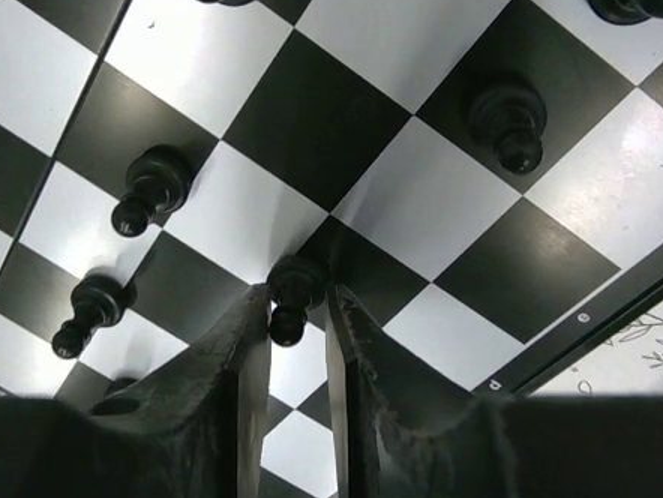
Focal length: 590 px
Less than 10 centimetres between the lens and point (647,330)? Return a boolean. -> false
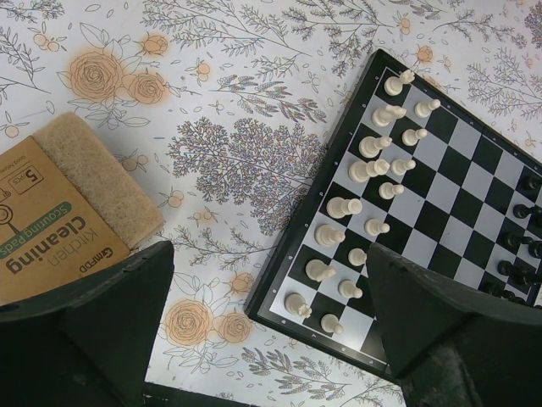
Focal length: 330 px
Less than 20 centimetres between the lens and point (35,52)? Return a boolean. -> false
